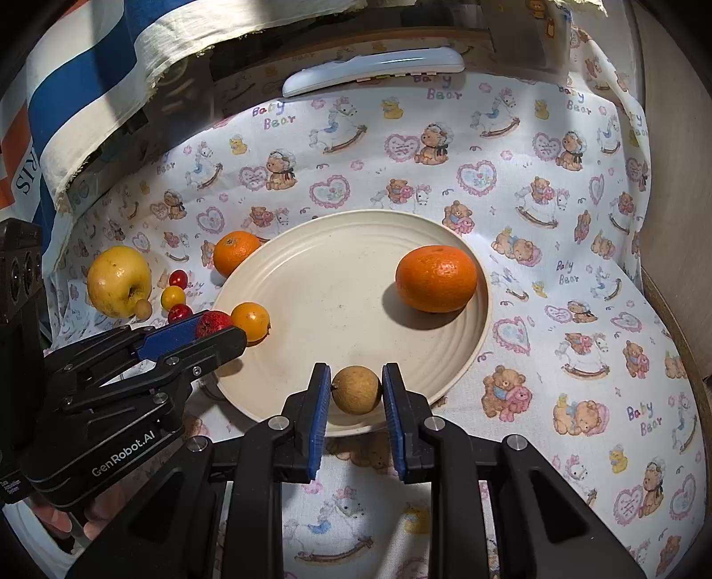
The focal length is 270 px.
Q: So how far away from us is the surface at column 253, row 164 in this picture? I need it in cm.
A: Roughly 20.6 centimetres.
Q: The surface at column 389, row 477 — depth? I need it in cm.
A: The depth is 11.4 centimetres.
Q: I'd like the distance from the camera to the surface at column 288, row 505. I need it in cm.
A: 11.1 centimetres or so.
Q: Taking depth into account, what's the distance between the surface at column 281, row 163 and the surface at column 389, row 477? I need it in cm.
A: I get 23.8 centimetres.
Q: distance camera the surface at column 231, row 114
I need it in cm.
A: I'd estimate 23.7 centimetres.
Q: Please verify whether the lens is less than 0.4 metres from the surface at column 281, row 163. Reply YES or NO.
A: YES.
